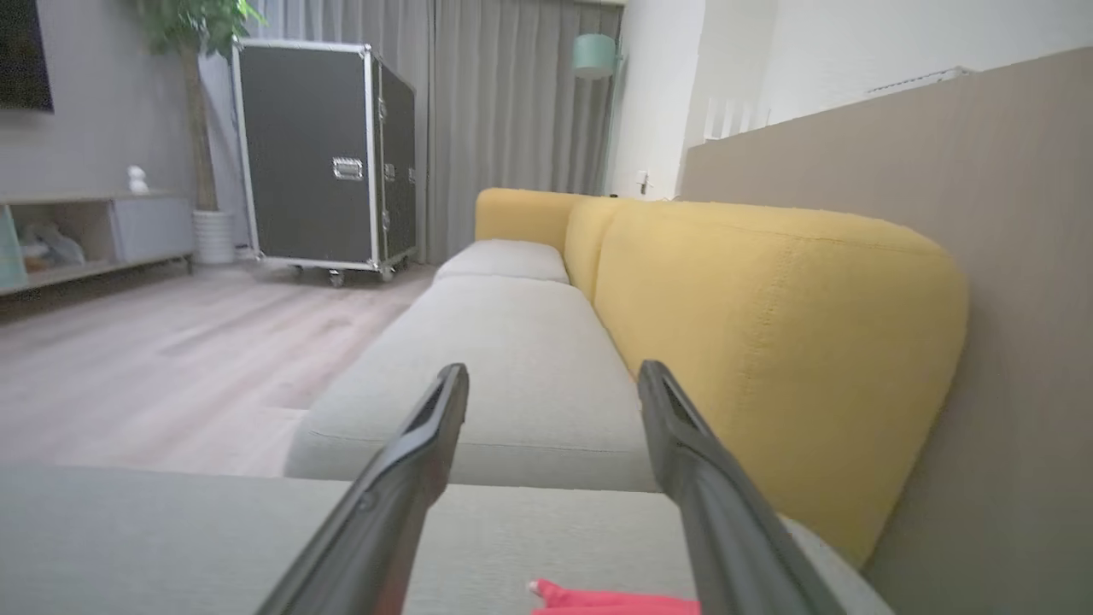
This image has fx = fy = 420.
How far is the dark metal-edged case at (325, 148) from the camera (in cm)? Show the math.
Actual size ≈ 127.3 cm
Endpoints: (321, 43), (331, 281)
Size in pixels = √((331 - 321)² + (281 - 43)²) = 238 px
Distance = focal length · actual size / size in pixels = 420 · 127.3 / 238 = 224.6 cm
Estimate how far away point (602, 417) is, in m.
0.651
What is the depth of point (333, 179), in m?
2.349
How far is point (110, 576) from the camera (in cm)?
28.5
